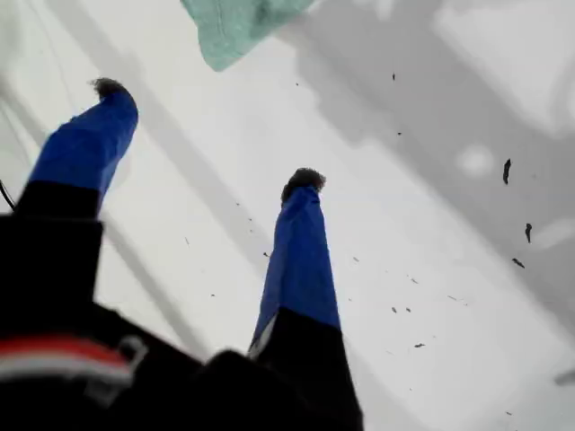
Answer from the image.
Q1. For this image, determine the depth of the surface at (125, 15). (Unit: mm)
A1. Depth: 285mm.

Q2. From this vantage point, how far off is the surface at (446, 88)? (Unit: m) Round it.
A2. The surface at (446, 88) sits about 0.18m away.

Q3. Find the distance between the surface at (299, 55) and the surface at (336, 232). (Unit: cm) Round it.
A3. Best guess: 10cm.

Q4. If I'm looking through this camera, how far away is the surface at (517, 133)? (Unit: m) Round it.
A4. About 0.18m.

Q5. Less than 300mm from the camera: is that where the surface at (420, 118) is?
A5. Yes.

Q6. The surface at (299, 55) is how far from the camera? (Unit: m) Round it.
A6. It's about 0.22m away.

